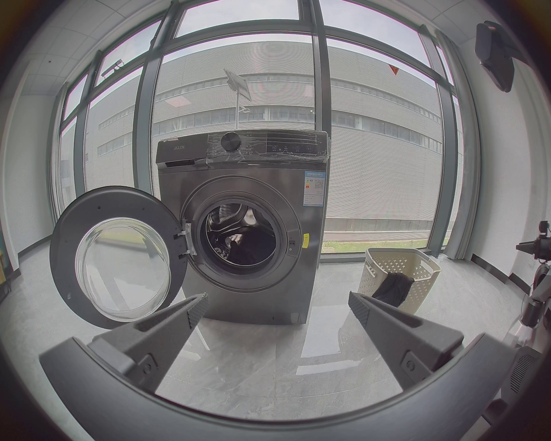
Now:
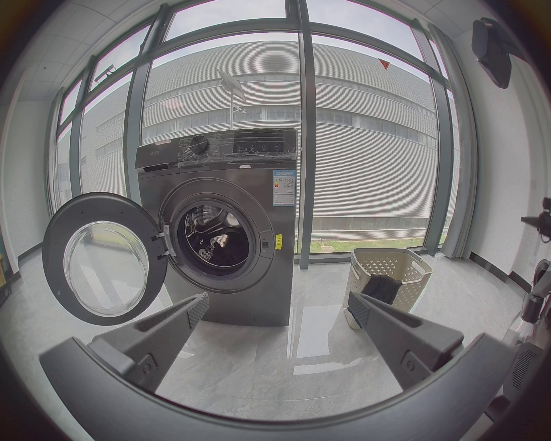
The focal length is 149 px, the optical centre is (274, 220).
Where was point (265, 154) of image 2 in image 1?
[298, 156]
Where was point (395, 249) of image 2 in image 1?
[405, 249]
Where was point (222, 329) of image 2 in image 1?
[239, 329]
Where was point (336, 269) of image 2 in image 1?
[346, 268]
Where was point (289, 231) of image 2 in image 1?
[315, 231]
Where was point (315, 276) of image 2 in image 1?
[326, 275]
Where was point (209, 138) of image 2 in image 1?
[241, 136]
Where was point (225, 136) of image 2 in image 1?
[258, 135]
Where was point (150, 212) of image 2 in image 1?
[172, 209]
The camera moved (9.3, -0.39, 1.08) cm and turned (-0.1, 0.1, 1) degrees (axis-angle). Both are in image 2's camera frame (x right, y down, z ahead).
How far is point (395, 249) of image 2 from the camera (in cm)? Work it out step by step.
Same point in image 1: (405, 249)
Lens distortion: too large to triangulate
Depth ≈ 67.5 cm
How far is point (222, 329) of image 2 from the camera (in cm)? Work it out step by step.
Same point in image 1: (239, 329)
Lens distortion: too large to triangulate
Depth ≈ 61.4 cm
